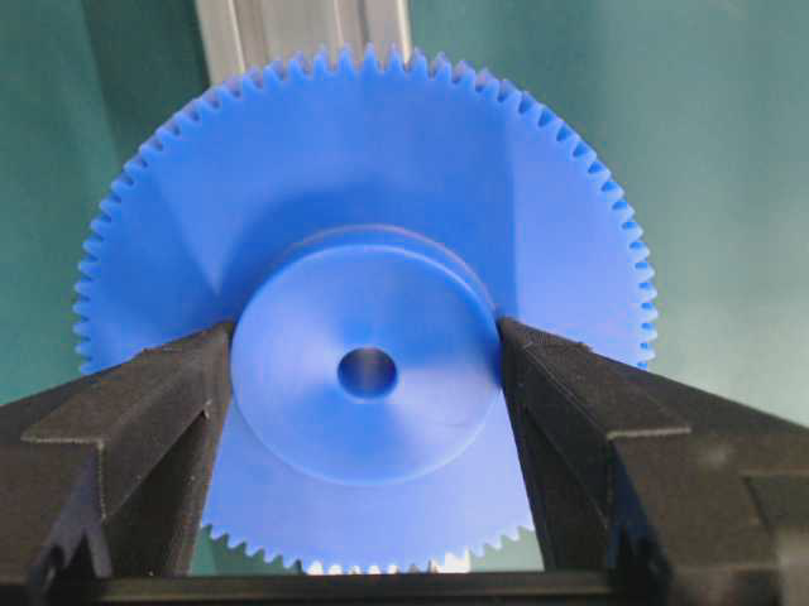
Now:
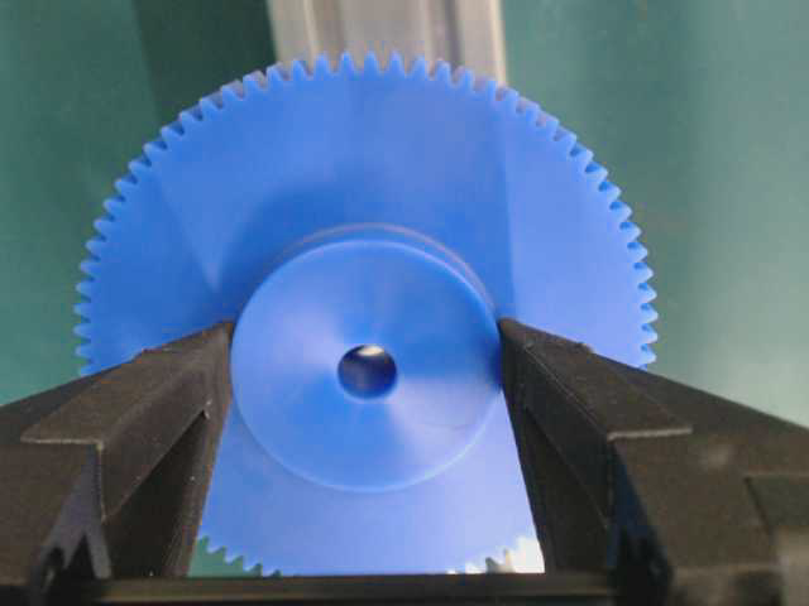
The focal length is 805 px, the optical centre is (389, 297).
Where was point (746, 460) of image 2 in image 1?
on the gripper
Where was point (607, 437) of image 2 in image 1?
on the gripper
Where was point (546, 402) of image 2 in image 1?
on the gripper
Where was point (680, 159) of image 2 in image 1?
hidden
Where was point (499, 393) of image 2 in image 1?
moved
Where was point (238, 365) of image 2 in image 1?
moved
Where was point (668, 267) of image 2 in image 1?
hidden
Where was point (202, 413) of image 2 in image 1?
on the gripper
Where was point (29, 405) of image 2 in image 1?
on the gripper
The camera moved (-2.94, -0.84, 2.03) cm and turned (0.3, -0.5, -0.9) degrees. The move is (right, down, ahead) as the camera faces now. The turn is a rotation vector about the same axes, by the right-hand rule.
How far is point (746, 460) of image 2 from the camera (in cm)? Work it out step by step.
In image 1: it moves with the camera, so can't triangulate
Estimated depth ≈ 9.1 cm
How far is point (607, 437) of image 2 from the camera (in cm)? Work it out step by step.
In image 1: it moves with the camera, so can't triangulate
Estimated depth ≈ 10.2 cm
